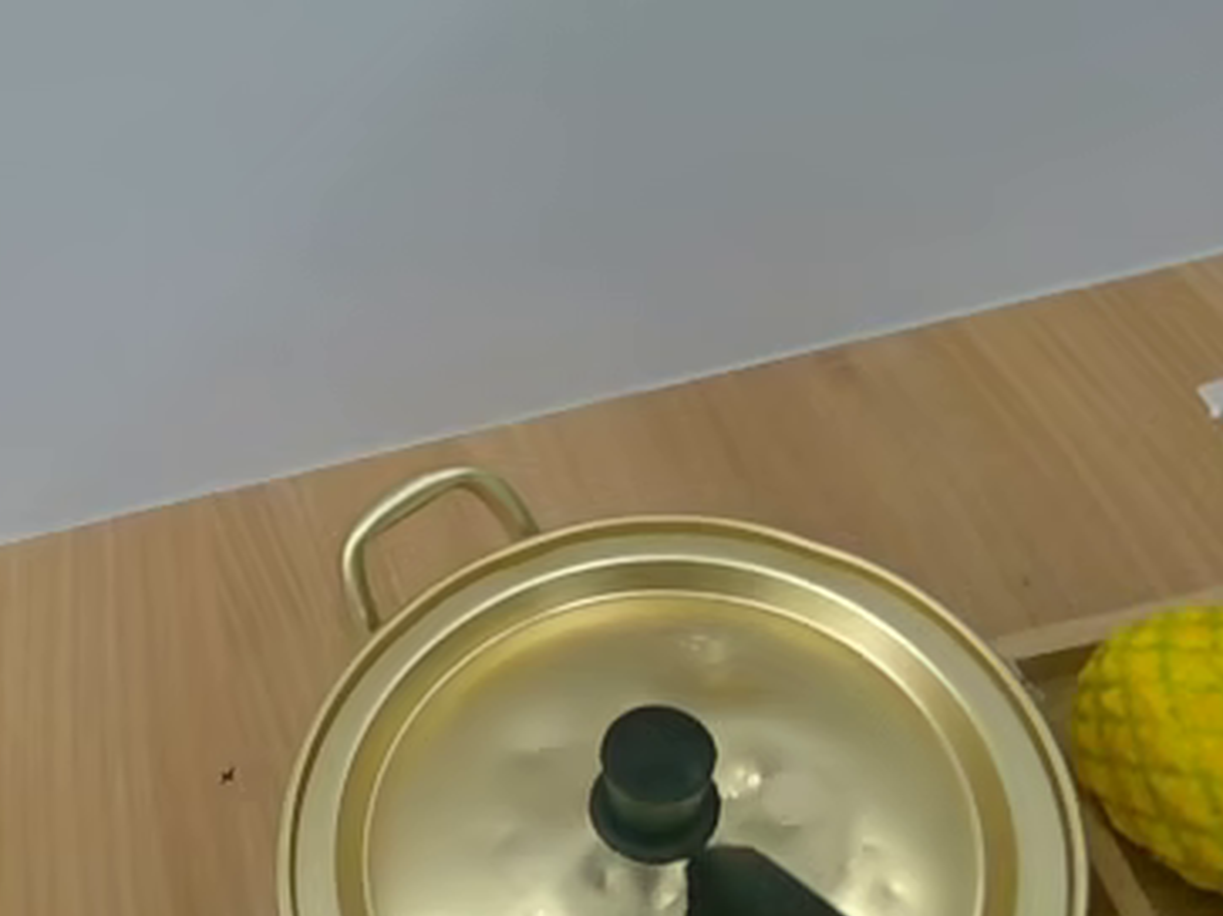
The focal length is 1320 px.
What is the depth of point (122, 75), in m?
0.341
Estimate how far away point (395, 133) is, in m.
0.370
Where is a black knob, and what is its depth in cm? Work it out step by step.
Position in the image: (655, 779)
Endpoints: (655, 705), (655, 863)
Apparent span = 863 − 705 = 158 px
Physical span ≈ 3.4 cm
Depth = focal length × physical span ÷ apparent span = 1320 × 3.4 ÷ 158 = 28.4 cm
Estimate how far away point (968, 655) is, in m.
0.298
